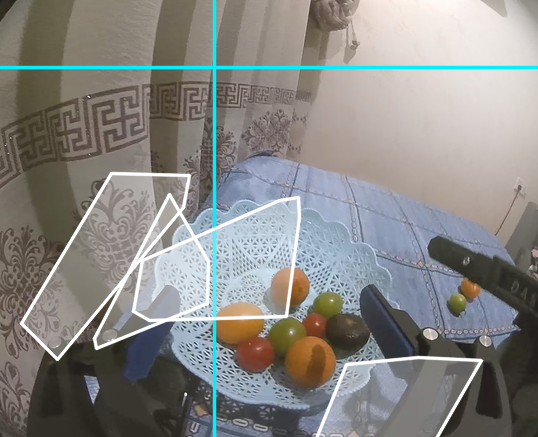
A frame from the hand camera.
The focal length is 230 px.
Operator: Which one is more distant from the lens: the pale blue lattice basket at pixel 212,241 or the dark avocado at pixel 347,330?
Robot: I'd go with the pale blue lattice basket.
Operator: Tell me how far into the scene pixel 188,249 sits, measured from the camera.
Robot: 20.7 centimeters.
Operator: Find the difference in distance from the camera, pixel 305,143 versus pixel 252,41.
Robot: Roughly 79.9 centimeters farther from the camera.
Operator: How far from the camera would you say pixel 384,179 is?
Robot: Somewhere near 111.1 centimeters.
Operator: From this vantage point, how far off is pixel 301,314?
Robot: 20.9 centimeters.
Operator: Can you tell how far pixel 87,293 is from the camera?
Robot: Close to 20.0 centimeters.
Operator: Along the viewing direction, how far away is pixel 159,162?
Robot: It's 26.5 centimeters away.
